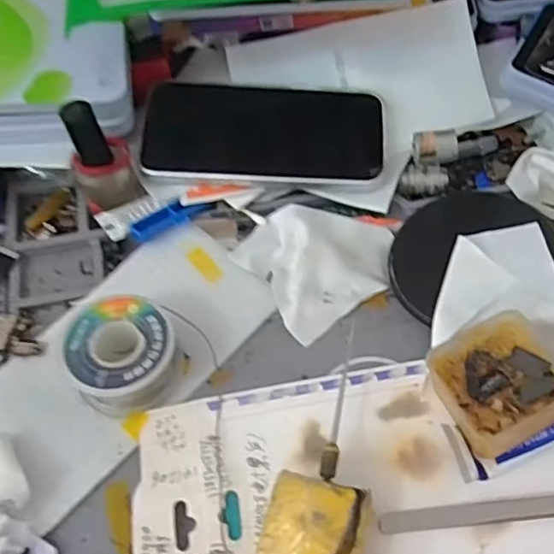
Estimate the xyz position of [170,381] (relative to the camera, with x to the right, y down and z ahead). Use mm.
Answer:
(-54, 56, 325)

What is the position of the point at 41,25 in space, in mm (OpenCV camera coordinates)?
(-134, -145, 380)

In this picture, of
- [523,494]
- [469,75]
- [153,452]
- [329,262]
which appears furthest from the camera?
[469,75]

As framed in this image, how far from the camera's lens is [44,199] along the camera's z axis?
0.396 m

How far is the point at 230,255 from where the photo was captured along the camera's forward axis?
36.1 cm

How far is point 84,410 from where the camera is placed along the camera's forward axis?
31.6 cm

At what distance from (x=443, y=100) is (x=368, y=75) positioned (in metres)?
0.051

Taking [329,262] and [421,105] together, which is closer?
[329,262]

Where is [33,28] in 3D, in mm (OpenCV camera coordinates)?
(-137, -142, 378)

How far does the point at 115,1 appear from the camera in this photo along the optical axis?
1.084 feet

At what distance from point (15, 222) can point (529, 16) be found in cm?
36.4

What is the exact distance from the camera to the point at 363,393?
0.307 m

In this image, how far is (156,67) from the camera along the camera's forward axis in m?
0.407

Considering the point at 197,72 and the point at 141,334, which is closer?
the point at 141,334

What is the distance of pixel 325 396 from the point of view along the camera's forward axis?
307 mm

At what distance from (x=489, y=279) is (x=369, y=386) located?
89mm

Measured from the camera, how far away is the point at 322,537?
0.240 meters

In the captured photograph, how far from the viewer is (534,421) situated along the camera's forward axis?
0.264 m

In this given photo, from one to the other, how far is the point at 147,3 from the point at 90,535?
0.263 m

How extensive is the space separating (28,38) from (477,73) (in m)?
0.271

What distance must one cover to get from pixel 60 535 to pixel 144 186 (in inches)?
7.65

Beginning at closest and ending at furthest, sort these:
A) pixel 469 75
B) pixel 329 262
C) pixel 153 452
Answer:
pixel 153 452
pixel 329 262
pixel 469 75

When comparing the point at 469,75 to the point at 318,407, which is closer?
the point at 318,407
